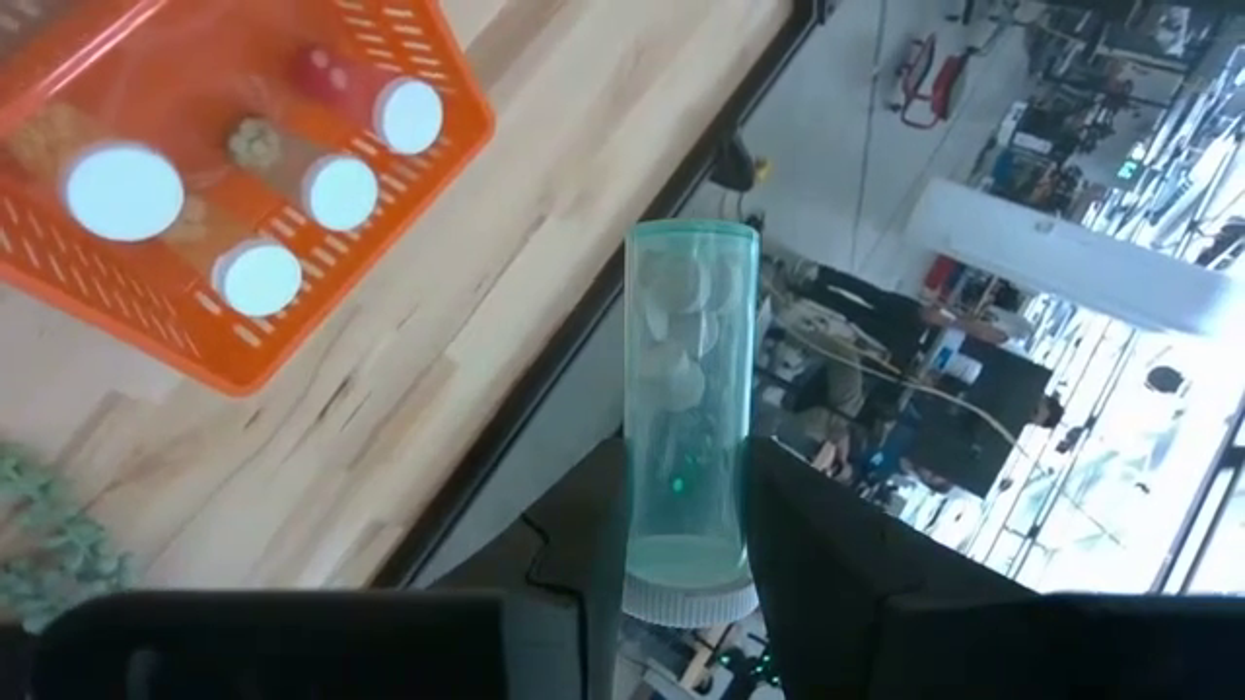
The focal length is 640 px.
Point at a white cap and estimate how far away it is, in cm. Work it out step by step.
Pixel: (123, 193)
Endpoints: (117, 240), (128, 142)
Size in the image = √((128 - 117)² + (240 - 142)²) = 99 px
Physical size ≈ 2.7 cm
Distance = focal length · physical size / size in the image = 640 · 2.7 / 99 = 17.5 cm
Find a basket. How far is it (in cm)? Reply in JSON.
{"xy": [183, 76], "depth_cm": 22.1}
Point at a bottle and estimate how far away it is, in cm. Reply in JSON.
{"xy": [386, 100], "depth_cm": 22.0}
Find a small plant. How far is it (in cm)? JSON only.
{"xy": [71, 566], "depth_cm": 25.5}
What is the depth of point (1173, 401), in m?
3.426
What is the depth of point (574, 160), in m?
0.421
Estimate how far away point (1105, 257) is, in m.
3.510
